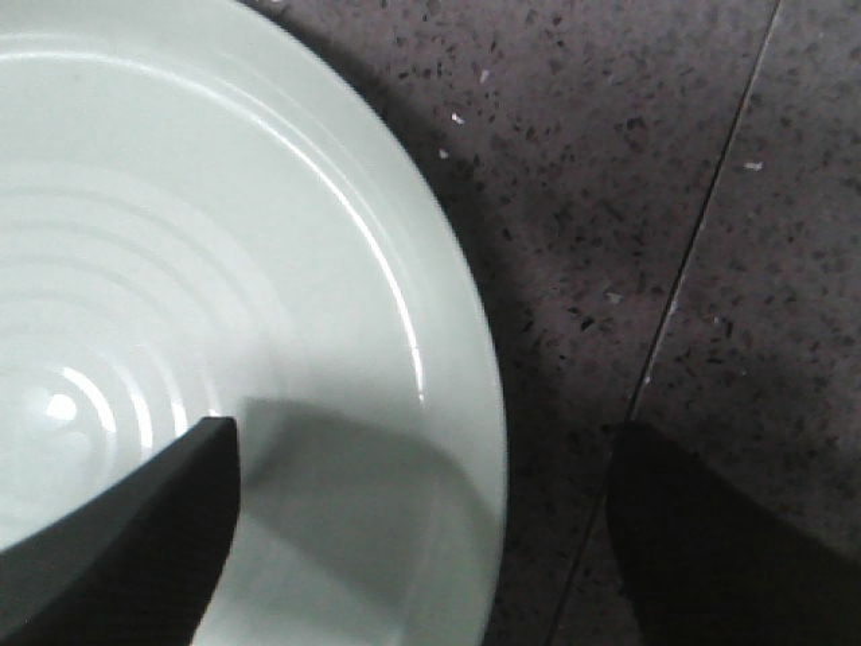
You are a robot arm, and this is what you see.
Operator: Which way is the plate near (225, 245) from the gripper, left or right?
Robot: Pretty sure it's left.
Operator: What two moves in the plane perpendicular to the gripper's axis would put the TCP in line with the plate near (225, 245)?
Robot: Move the gripper 4.5 cm left and 3.0 cm up.
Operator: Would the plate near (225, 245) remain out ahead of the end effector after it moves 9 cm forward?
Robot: No
